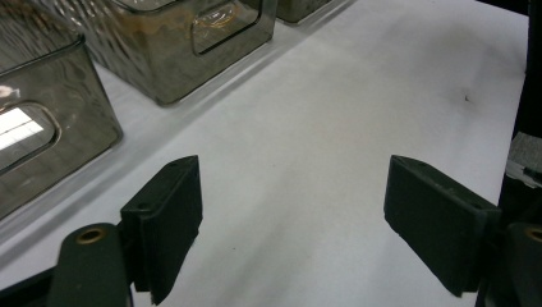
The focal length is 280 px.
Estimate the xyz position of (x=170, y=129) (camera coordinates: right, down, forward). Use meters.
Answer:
(-0.075, -0.018, 0.208)

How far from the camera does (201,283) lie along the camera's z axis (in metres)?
0.148

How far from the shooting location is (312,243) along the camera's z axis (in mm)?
168

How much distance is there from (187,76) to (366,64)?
18.5cm

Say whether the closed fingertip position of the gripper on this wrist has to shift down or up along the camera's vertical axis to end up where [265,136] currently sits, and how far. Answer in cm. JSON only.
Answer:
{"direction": "up", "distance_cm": 2.1}

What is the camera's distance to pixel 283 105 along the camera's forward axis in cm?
23.8

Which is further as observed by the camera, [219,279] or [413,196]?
[219,279]

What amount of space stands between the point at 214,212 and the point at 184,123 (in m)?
0.079

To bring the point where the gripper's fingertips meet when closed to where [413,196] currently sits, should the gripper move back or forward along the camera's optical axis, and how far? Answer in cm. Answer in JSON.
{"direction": "back", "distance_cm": 2.8}

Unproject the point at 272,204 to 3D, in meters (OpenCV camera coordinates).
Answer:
(0.001, 0.033, 0.181)

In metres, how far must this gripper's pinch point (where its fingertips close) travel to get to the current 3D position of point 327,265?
0.078

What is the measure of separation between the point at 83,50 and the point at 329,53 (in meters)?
0.228

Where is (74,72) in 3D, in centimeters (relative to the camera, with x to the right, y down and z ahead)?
(-10.1, -4.2, 14.2)

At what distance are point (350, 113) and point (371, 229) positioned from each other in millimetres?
106

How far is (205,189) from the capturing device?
0.182 m

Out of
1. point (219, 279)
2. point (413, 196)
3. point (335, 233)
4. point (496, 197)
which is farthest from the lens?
point (496, 197)

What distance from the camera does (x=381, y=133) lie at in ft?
0.760

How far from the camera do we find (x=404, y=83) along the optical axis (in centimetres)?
27.9

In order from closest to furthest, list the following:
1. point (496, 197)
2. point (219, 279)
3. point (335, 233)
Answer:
point (219, 279) → point (335, 233) → point (496, 197)

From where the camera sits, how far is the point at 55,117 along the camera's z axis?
145 millimetres

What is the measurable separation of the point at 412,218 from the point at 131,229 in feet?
0.264

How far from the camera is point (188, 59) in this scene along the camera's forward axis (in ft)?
0.679

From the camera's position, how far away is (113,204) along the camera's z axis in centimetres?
16.9

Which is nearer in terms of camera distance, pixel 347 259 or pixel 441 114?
pixel 347 259

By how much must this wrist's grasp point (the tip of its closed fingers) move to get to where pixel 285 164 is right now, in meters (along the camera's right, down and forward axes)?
(0.001, 0.000, 0.088)

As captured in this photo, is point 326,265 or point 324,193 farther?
point 324,193

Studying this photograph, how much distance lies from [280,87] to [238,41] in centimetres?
5.5
